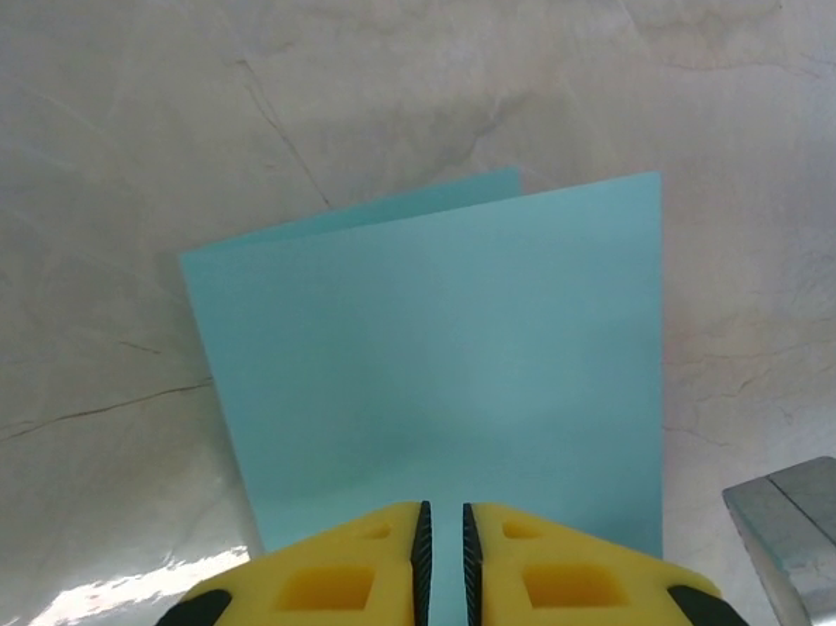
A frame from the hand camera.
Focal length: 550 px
How far in front of the tool tip does the paper at (448,358) sit along the gripper's pointing direction, ignoring sideways offset? Reply in plain English. 4.2 centimetres forward.
In end-effector terms, how much left/right and up/down until the tool tip points at the paper at (448,358)? Reply in plain English. Just 0.1 centimetres to the right and 0.9 centimetres up.
